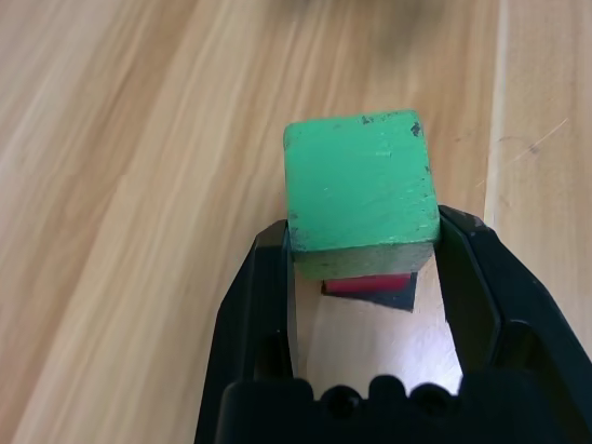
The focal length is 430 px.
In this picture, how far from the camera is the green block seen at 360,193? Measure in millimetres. 118
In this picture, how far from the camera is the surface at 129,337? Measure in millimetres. 235
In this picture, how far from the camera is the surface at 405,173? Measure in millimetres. 119
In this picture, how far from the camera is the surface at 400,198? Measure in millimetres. 117
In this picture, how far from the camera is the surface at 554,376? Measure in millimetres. 70
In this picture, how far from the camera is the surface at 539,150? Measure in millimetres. 248
